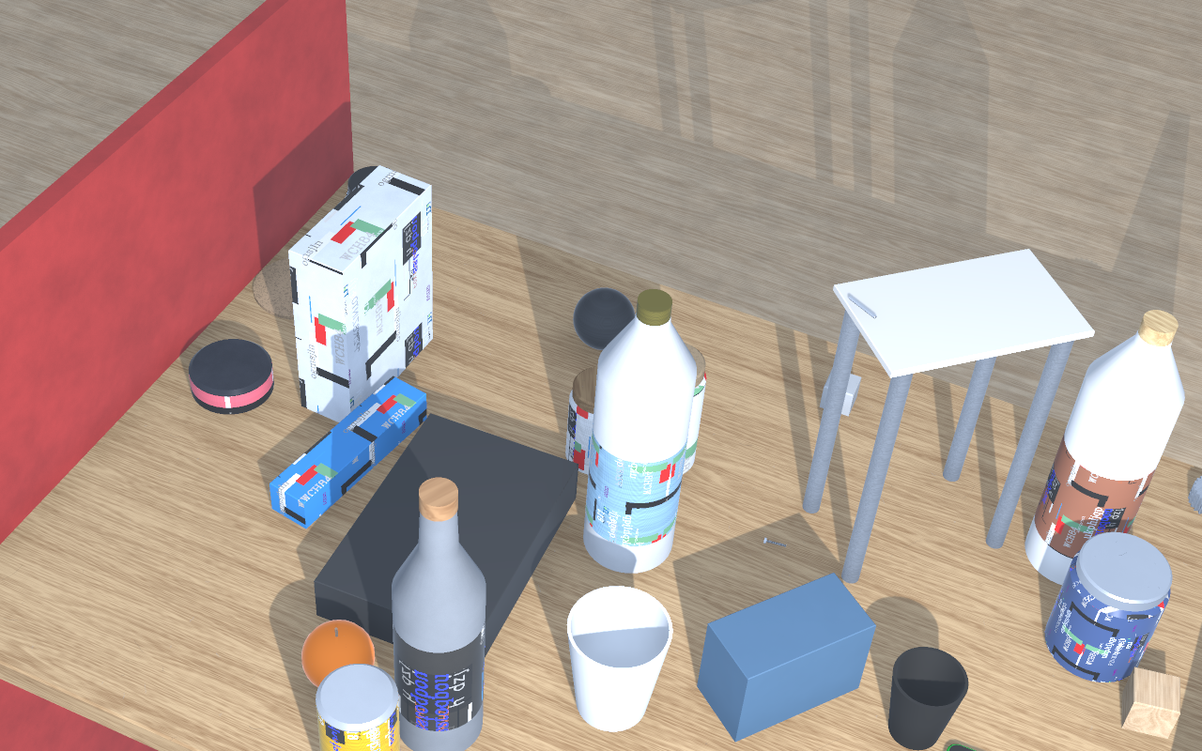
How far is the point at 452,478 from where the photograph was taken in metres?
1.634

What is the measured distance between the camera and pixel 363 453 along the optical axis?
1676 millimetres

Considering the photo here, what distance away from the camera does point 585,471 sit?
5.606 ft

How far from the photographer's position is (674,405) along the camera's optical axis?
1481 millimetres

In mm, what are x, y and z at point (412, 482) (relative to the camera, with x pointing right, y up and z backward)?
(-181, -102, -1628)

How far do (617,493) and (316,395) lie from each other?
0.366 meters

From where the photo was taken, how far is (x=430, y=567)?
52.05 inches

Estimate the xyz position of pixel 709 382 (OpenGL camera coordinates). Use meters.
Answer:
(0.117, -0.008, -1.827)

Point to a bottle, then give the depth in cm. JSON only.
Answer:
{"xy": [639, 440], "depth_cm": 150.2}

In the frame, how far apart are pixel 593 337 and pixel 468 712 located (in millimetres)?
508

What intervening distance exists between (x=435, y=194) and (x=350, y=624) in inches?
65.62

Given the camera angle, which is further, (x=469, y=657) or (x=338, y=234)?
(x=338, y=234)

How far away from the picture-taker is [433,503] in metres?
1.278

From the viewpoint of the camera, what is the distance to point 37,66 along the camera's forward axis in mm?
3279

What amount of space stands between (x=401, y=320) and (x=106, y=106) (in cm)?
167.6

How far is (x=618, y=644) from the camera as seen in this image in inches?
59.73

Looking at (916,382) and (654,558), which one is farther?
(916,382)

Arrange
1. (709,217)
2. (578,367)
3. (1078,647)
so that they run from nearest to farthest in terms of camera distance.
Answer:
(1078,647)
(578,367)
(709,217)
